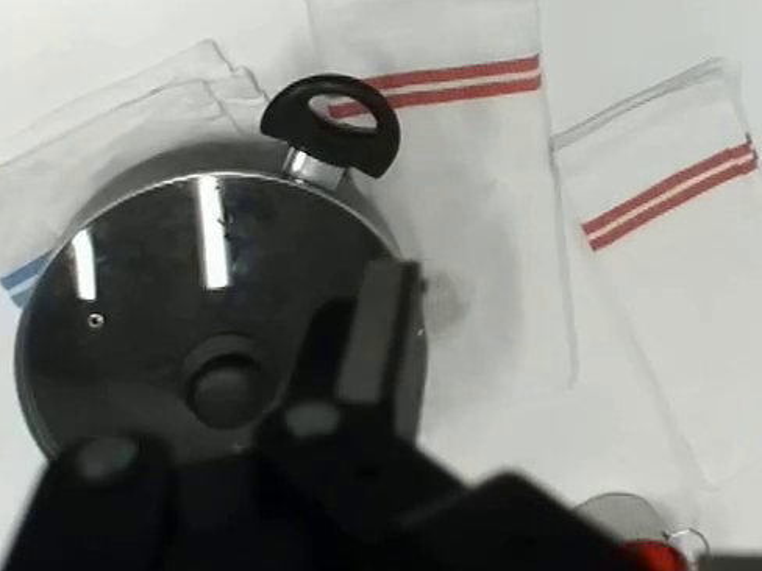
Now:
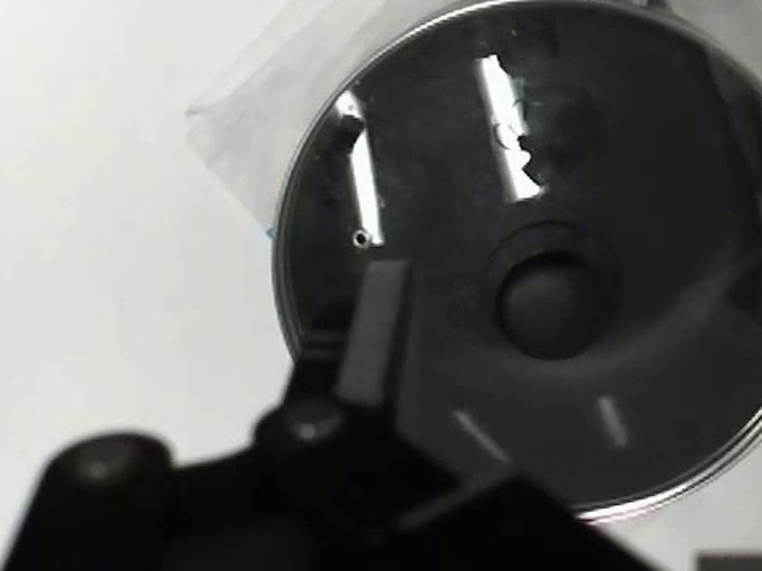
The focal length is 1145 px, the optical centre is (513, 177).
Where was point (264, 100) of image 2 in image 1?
[22, 181]
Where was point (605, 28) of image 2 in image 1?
[305, 208]
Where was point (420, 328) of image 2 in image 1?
[124, 388]
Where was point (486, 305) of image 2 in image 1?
[179, 384]
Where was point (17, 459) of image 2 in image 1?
out of view
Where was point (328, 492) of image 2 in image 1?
on the gripper
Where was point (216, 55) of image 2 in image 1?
out of view
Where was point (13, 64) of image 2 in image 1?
out of view
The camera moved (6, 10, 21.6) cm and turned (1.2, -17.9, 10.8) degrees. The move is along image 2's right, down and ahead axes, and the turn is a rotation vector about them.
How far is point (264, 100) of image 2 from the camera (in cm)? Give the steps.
Match in image 1: (22, 181)
Lens distortion: small
Without the rotation = (22, 181) rotated by (-1.2, 17.9, -10.8) degrees = (415, 257)
Disparity in y = 257 - 100 = 157 px
Pixels from centre = 257 - 177 = 80 px
Depth = (focal length * move down - pixels from centre * move ahead) / disparity = (1145 * 10 - 80 * 21.6) / 157 = (11450 - 1728) / 157 = 9722 / 157 = 61.9 cm
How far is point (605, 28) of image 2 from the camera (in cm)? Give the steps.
Match in image 1: (305, 208)
Lens distortion: small
Without the rotation = (305, 208) rotated by (-1.2, 17.9, -10.8) degrees = (675, 236)
Disparity in y = 236 - 28 = 208 px
Pixels from centre = 236 - 177 = 59 px
Depth = (focal length * move down - pixels from centre * move ahead) / disparity = (1145 * 10 - 59 * 21.6) / 208 = (11450 - 1274.4) / 208 = 10175.6 / 208 = 48.9 cm
